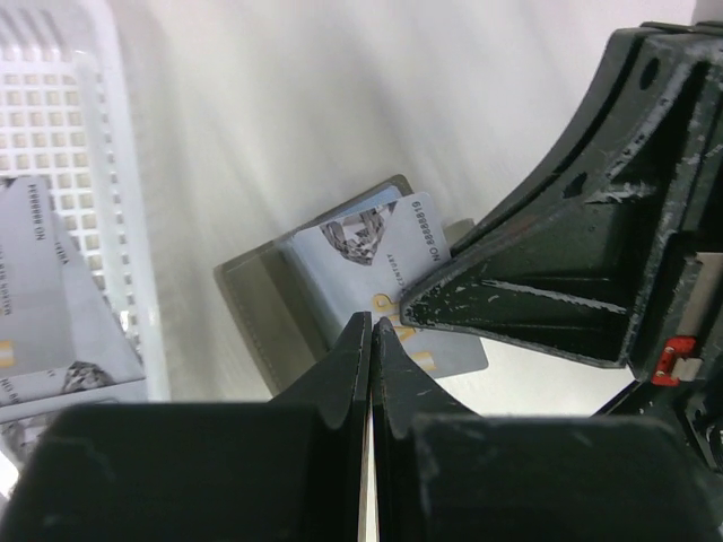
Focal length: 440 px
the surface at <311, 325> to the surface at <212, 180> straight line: 4 inches.
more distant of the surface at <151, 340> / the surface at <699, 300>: The surface at <151, 340>.
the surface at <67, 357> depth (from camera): 8 inches.
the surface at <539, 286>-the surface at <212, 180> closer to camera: The surface at <539, 286>.
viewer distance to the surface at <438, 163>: 10 inches.
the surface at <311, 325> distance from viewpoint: 9 inches.
